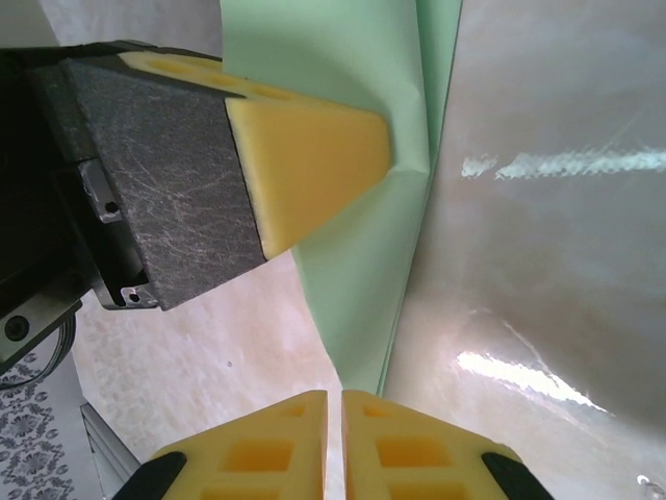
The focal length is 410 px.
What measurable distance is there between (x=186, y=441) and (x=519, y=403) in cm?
8.0

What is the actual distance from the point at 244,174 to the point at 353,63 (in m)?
0.043

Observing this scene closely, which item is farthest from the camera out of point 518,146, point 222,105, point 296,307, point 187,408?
point 187,408

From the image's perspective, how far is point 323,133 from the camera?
84mm

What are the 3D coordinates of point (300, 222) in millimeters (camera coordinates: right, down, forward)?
(-7, -7, 85)

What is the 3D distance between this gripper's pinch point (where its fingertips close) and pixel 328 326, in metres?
0.027

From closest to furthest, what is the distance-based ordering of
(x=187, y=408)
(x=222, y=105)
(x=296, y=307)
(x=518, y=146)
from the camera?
(x=222, y=105)
(x=518, y=146)
(x=296, y=307)
(x=187, y=408)

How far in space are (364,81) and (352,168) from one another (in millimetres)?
22

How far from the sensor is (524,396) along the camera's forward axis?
0.101 metres

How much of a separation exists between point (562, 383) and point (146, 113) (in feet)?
0.342

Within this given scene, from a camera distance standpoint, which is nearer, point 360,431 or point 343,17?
point 360,431

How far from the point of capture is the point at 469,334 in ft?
0.356

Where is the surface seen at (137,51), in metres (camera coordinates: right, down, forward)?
(-0.043, -0.045, 0.090)

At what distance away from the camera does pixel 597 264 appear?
8.4cm

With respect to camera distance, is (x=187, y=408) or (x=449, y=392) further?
(x=187, y=408)

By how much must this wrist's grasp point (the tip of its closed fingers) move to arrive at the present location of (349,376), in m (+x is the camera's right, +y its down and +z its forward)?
(0.004, 0.003, 0.034)

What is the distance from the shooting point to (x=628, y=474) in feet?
0.290

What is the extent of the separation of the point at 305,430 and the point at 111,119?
0.212 ft

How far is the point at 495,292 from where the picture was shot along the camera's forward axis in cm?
10.1

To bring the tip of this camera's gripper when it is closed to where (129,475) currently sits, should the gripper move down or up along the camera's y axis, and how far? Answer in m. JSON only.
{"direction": "down", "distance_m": 0.210}

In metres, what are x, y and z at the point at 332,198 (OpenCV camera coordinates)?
(0.000, -0.012, 0.091)

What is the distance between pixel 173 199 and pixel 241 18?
46 mm

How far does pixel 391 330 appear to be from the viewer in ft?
0.407

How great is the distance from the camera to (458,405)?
4.57 inches

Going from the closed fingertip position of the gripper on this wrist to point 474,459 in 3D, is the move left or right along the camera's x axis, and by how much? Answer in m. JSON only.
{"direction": "right", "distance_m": 0.020}

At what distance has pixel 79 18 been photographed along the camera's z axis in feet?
0.823

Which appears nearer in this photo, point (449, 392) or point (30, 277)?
point (30, 277)
